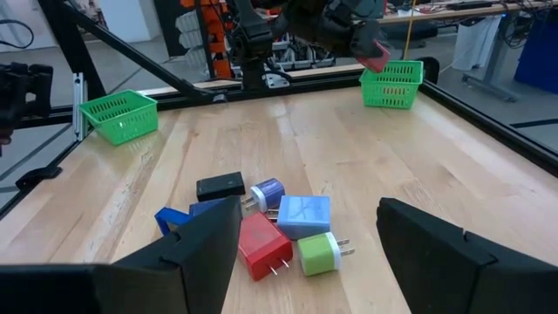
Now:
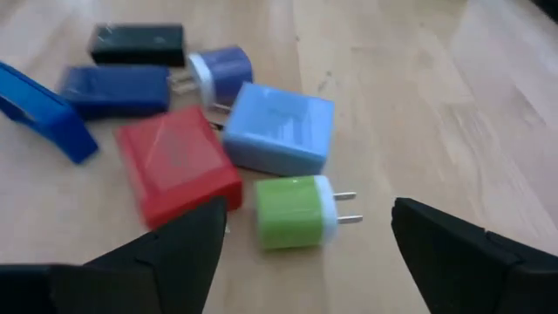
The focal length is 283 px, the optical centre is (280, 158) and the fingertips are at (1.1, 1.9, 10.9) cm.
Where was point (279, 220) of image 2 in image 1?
[310, 257]
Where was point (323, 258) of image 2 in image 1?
[339, 278]
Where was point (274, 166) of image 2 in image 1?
[305, 233]
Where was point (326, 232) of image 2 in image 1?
[336, 260]
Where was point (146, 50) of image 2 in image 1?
[225, 189]
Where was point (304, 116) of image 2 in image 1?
[316, 206]
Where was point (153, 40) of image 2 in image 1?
[227, 183]
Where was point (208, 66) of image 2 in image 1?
[262, 191]
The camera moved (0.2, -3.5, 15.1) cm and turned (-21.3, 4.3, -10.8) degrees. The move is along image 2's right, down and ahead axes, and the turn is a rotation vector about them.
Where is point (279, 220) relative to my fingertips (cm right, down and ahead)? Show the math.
Same point in image 1: (310, 257)
Lens distortion: small
Without the rotation = (310, 257) rotated by (21.3, -4.3, 10.8) degrees = (279, 150)
Shift in y = 150 - 220 = -70 px
Pixels from centre = 150 - 158 = -8 px
Depth = (focal length * move down - pixels from centre * move ahead) / shift = (283 * (-3.5) - (-8) * 15.1) / (-70) = (-990.5 - (-120.8)) / (-70) = -869.7 / (-70) = 12.4 cm
Right of the camera = (x - centre x) * depth / focal length = (279 - 280) * 12.4 / 283 = 0.0 cm
Down from the camera = (y - centre y) * depth / focal length = (220 - 158) * 12.4 / 283 = 2.7 cm
From the fingertips = (right, down, depth) - fingertips = (0.0, 2.7, 12.4) - (1.1, 1.9, 10.9) = (-1.1, 0.8, 1.5) cm
If I closed now, would that point be between the fingertips? maybe
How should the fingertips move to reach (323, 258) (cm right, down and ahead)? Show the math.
Same point in image 1: (339, 278)
Lens distortion: small
Without the rotation = (339, 278) rotated by (21.3, -4.3, 10.8) degrees = (301, 172)
Shift in y = 172 - 258 = -86 px
Pixels from centre = 172 - 158 = 14 px
Depth = (focal length * move down - pixels from centre * move ahead) / shift = (283 * (-3.5) - 14 * 15.1) / (-86) = (-990.5 - 211.4) / (-86) = -1201.9 / (-86) = 14.0 cm
Right of the camera = (x - centre x) * depth / focal length = (323 - 280) * 14.0 / 283 = 2.1 cm
Down from the camera = (y - centre y) * depth / focal length = (258 - 158) * 14.0 / 283 = 4.9 cm
From the fingertips = (right, down, depth) - fingertips = (2.1, 4.9, 14.0) - (1.1, 1.9, 10.9) = (1.0, 3.0, 3.1) cm
If I closed now, would that point be between the fingertips? no
